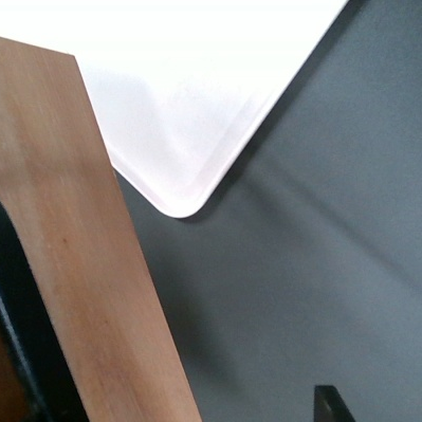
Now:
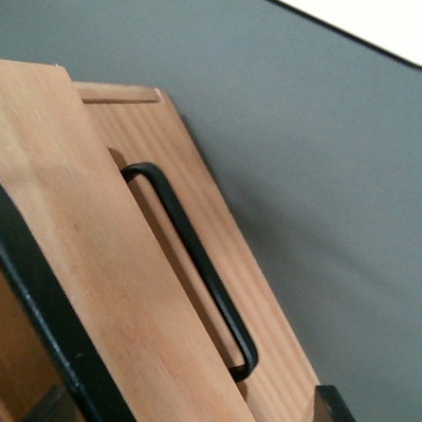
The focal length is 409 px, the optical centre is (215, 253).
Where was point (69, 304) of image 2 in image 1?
moved
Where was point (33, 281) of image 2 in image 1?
moved
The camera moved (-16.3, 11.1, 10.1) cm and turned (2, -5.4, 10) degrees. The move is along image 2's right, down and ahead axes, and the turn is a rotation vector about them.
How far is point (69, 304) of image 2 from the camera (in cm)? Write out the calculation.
Same point in image 1: it moved, so can't triangulate
Estimated depth ≈ 13.7 cm
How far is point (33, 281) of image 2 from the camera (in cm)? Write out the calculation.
Same point in image 1: it moved, so can't triangulate
Estimated depth ≈ 13.1 cm
